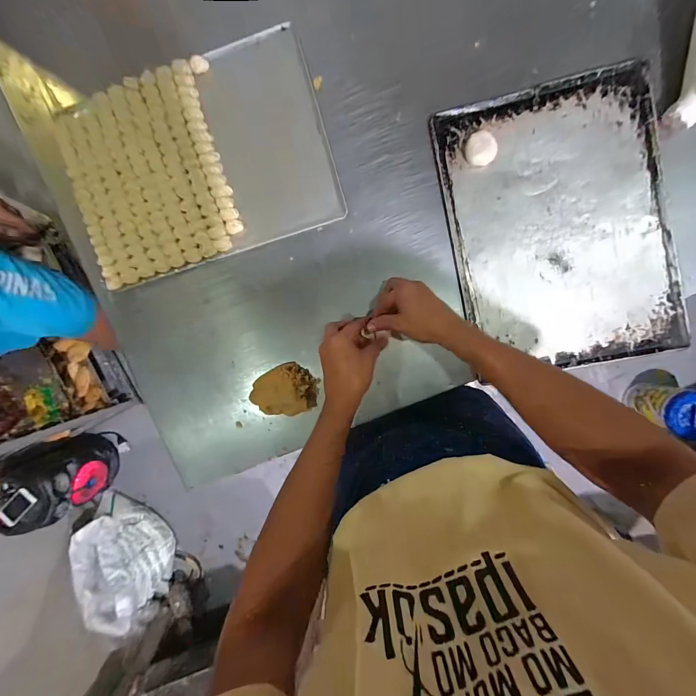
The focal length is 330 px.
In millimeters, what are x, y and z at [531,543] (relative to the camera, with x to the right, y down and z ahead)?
(151, 160, 268)

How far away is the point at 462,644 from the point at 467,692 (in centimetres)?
3.1

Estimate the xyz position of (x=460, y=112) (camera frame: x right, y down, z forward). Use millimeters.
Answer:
(191, -399, 554)

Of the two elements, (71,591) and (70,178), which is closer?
(70,178)

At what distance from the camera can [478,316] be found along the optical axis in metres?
0.573

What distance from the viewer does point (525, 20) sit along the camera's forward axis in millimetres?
534

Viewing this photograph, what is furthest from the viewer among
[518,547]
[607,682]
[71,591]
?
[71,591]

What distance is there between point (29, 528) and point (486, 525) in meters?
1.838

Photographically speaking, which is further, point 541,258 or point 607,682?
point 541,258

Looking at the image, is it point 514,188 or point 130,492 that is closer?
point 514,188

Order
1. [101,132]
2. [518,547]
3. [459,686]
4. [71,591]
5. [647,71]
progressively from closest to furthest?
[459,686]
[518,547]
[647,71]
[101,132]
[71,591]

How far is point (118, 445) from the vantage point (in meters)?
1.698

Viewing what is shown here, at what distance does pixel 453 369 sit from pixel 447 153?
14.70 inches

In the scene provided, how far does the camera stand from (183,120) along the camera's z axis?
23.27 inches

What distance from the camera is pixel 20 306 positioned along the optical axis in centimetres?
70.5

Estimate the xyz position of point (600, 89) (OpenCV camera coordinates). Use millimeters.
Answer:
(410, -420, 527)

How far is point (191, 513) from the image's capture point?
1721mm

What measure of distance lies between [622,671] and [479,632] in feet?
0.270

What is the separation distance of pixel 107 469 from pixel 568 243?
202.9 centimetres

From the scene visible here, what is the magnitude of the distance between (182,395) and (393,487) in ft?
1.606

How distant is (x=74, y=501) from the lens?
4.841ft

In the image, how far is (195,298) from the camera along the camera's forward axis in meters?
0.639

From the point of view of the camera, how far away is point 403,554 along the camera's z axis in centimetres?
30.7
